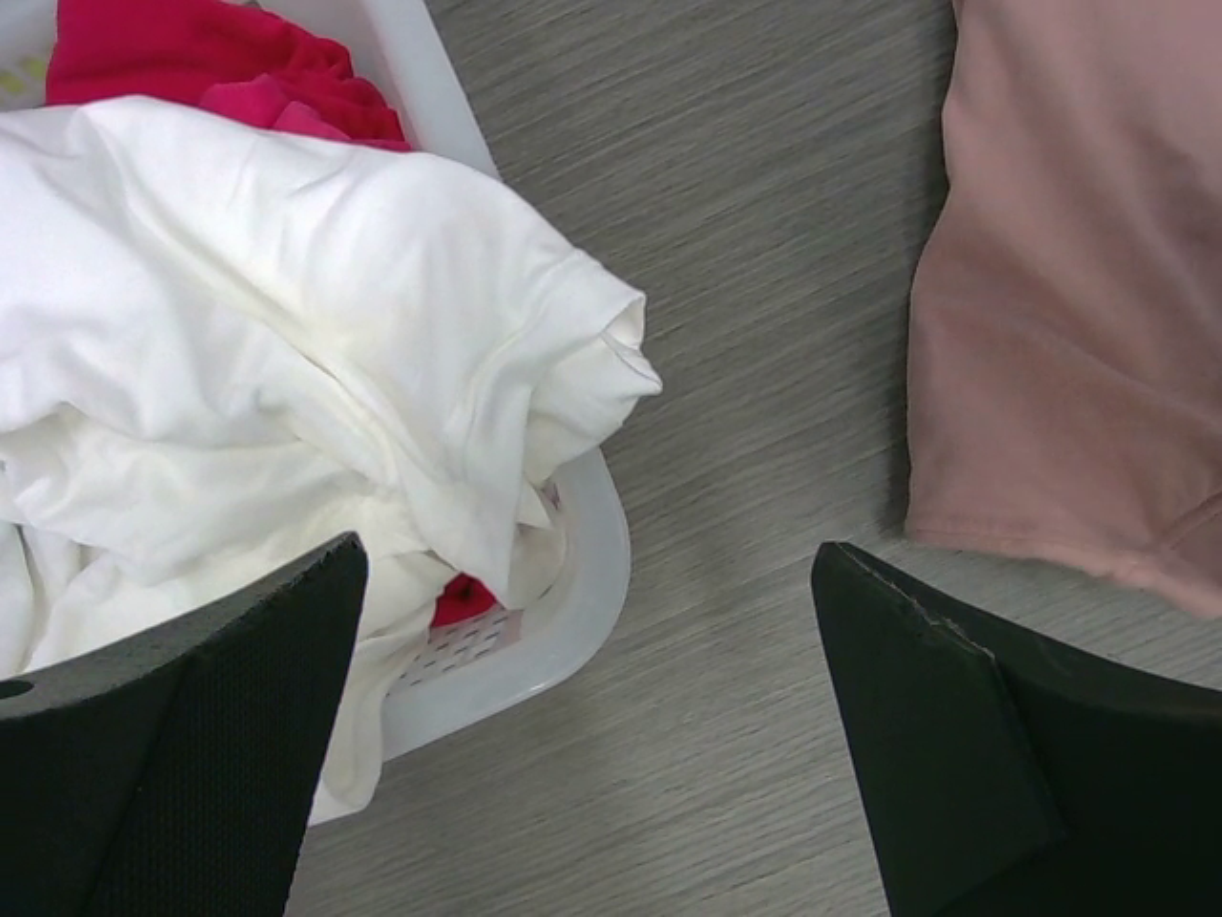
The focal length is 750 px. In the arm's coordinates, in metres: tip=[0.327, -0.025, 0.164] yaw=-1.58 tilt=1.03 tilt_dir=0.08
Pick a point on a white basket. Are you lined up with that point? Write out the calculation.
White basket: pixel (482, 667)
Going straight down, the gripper lands at: (622, 559)
Gap right in the image ≈ -0.038 m
Gap up in the image ≈ -0.028 m
Image right, in the arm's axes = (cos(yaw), sin(yaw)) = (cos(-1.58), sin(-1.58)) = (-0.009, -1.000)
Image up, in the arm's axes = (-sin(yaw), cos(yaw)) = (1.000, -0.009)
Move = gap right · image right + gap up · image up = -0.038 · (-0.009, -1.000) + (-0.028) · (1.000, -0.009) = (-0.028, 0.038) m
Goal = tip + move = (0.327, -0.025) + (-0.028, 0.038) = (0.299, 0.013) m
Distance to move = √((-0.028)² + 0.038²) = 0.047 m
Lined up (within 0.02 m)? 0.047 ≥ 0.02, so no
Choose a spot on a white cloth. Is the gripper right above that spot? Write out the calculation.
White cloth: pixel (277, 342)
Going straight down, the gripper lands at: (622, 559)
Gap right in the image ≈ -0.089 m
Gap up in the image ≈ 0.056 m
Image right, in the arm's axes = (cos(yaw), sin(yaw)) = (cos(-1.58), sin(-1.58)) = (-0.009, -1.000)
Image up, in the arm's axes = (-sin(yaw), cos(yaw)) = (1.000, -0.009)
Move = gap right · image right + gap up · image up = -0.089 · (-0.009, -1.000) + 0.056 · (1.000, -0.009) = (0.057, 0.088) m
Goal = tip + move = (0.327, -0.025) + (0.057, 0.088) = (0.384, 0.063) m
Distance to move = √(0.057² + 0.088²) = 0.105 m
Lined up (within 0.02 m)? 0.105 ≥ 0.02, so no
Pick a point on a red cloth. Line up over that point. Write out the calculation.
Red cloth: pixel (163, 48)
Going straight down, the gripper lands at: (622, 559)
Gap right in the image ≈ -0.149 m
Gap up in the image ≈ 0.164 m
Image right, in the arm's axes = (cos(yaw), sin(yaw)) = (cos(-1.58), sin(-1.58)) = (-0.009, -1.000)
Image up, in the arm's axes = (-sin(yaw), cos(yaw)) = (1.000, -0.009)
Move = gap right · image right + gap up · image up = -0.149 · (-0.009, -1.000) + 0.164 · (1.000, -0.009) = (0.165, 0.148) m
Goal = tip + move = (0.327, -0.025) + (0.165, 0.148) = (0.492, 0.123) m
Distance to move = √(0.165² + 0.148²) = 0.222 m
Lined up before moving (within 0.02 m)? 0.222 ≥ 0.02, so no
